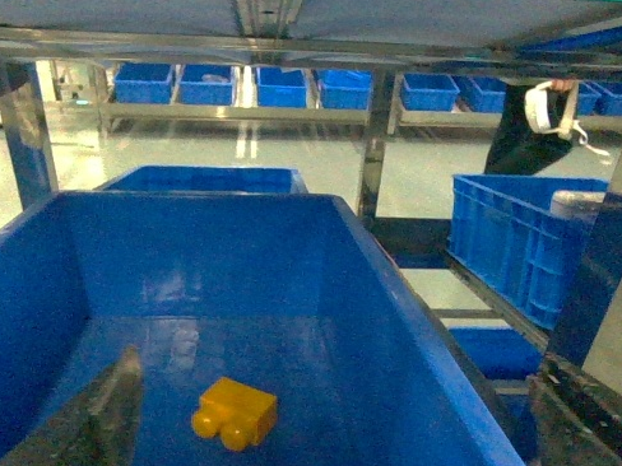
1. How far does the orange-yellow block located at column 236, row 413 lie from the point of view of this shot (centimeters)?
about 45.3 centimeters
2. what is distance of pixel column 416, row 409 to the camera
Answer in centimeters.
about 31.7 centimeters
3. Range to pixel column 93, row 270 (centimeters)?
about 63.9 centimeters
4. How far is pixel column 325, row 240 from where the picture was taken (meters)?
about 0.650 meters
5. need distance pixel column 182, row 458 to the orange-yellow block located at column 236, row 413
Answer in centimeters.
about 6.1 centimeters
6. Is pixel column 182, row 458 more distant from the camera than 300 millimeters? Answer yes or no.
yes
